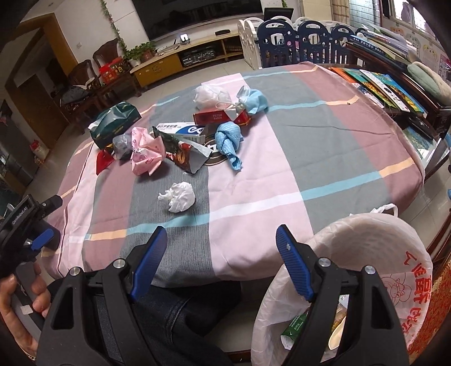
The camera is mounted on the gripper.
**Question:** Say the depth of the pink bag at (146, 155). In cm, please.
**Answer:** Around 29.3 cm.

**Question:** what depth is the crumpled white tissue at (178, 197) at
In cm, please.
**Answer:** Around 21.6 cm.

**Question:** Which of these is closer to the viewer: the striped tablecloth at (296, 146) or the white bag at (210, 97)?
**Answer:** The striped tablecloth.

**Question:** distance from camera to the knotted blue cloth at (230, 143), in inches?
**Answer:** Around 10.6 in.

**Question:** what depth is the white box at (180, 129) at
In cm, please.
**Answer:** Around 33.1 cm.

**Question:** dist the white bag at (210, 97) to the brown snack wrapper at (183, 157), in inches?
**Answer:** Around 5.8 in.

